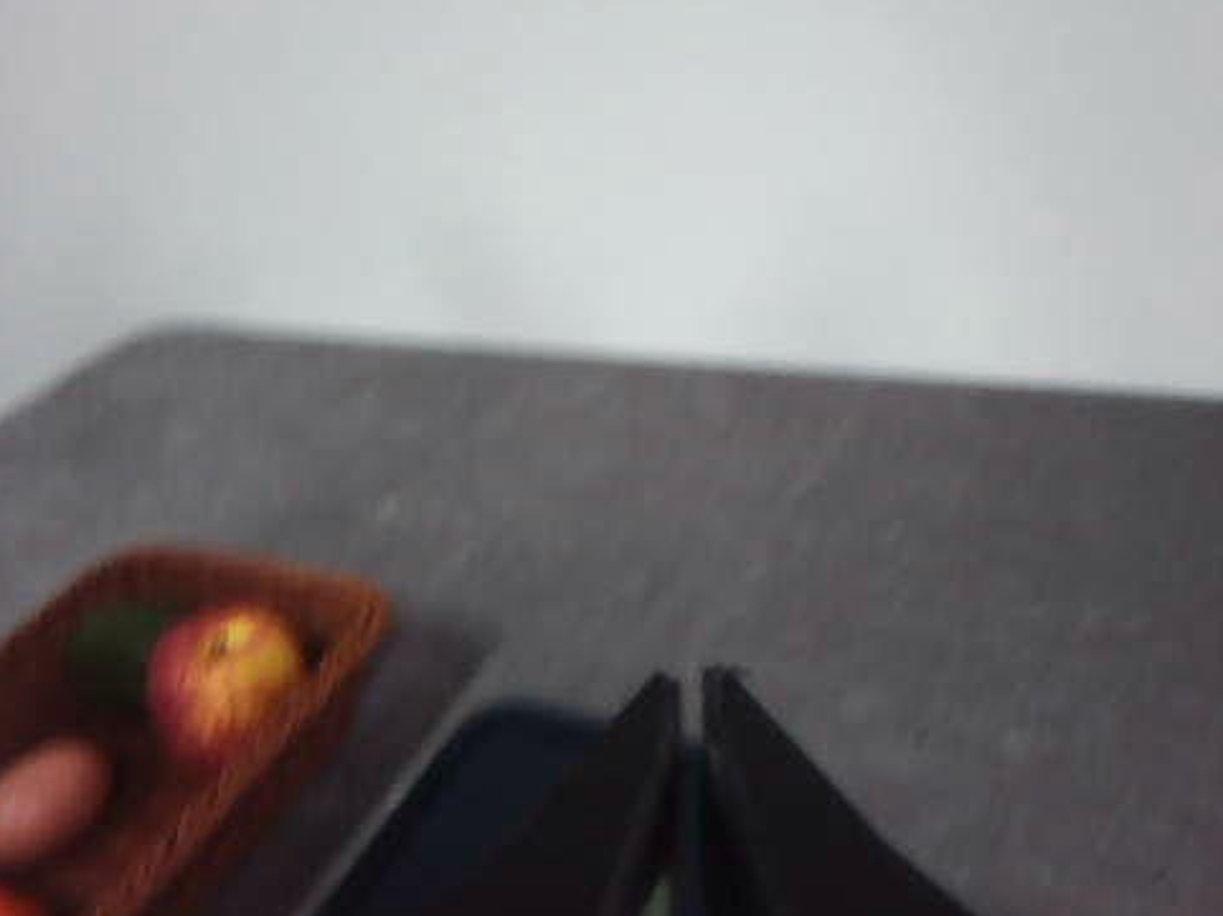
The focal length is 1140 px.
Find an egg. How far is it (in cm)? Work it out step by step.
Location: (46, 795)
Edge pixels: (13, 764), (65, 842)
Apparent size = sqrt((65 - 13)^2 + (842 - 764)^2) = 94 px
Actual size ≈ 4.1 cm
Depth = focal length * actual size / apparent size = 1140 * 4.1 / 94 = 49.7 cm
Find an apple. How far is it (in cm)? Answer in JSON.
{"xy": [222, 668], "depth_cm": 50.2}
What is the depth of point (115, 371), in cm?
97.6
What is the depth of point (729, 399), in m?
0.766
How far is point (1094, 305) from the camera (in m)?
0.660
